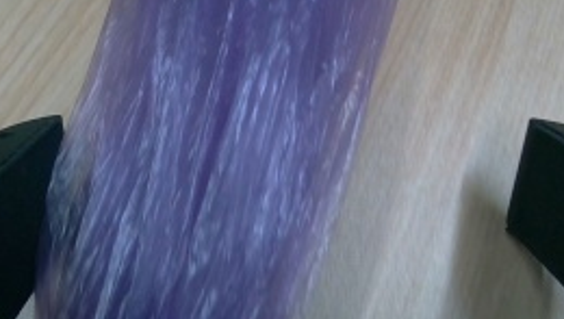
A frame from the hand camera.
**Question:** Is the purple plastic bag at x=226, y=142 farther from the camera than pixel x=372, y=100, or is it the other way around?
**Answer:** pixel x=372, y=100

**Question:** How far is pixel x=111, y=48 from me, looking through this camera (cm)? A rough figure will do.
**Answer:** about 9 cm

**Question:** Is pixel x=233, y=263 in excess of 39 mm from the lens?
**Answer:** yes

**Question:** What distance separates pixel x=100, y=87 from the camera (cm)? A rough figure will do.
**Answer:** about 9 cm

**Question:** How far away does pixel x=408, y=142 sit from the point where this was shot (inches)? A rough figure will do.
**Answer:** about 4 in

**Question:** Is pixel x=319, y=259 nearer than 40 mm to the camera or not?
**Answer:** no

